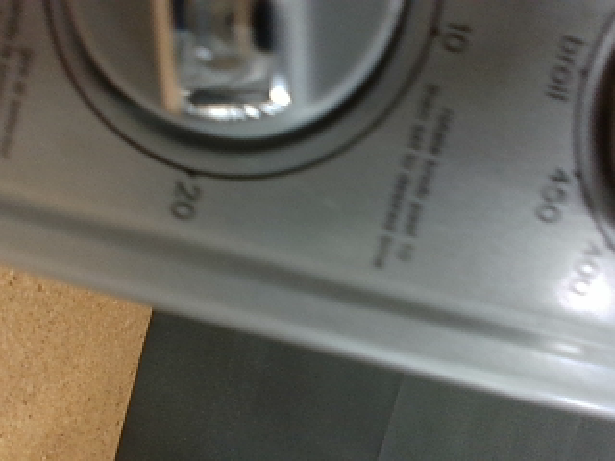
1. From the camera, how far is the spot at pixel (4, 321)? (Unit: mm)
around 252 millimeters
2. From where the camera sits, does the spot at pixel (579, 168) lie nearer than the spot at pixel (337, 435)?
yes
3. Could you check if the spot at pixel (487, 436) is closer to the camera than 700 millimeters?
yes
4. At what distance from the camera does the spot at pixel (29, 37) appear? (Unit: mm)
around 65 millimeters
5. Check whether the spot at pixel (145, 350) lies at a greater depth than the spot at pixel (502, 375).
yes
